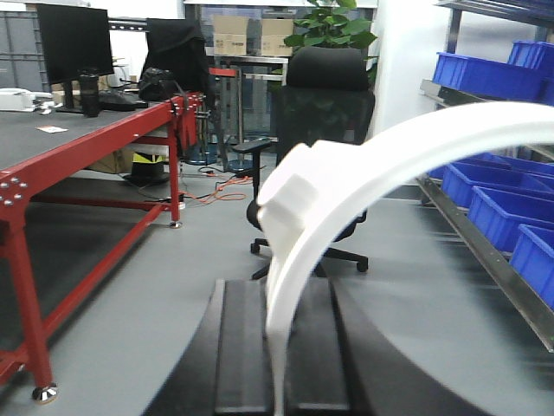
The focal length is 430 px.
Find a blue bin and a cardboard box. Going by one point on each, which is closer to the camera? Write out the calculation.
Blue bin: pixel (497, 212), depth: about 176.8 cm
Cardboard box: pixel (229, 28), depth: about 337.5 cm
Compare the depths: 176.8 < 337.5
Closer: blue bin
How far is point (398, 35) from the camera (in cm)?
279.7
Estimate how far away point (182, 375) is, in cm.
7.5
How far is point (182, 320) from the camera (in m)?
1.812
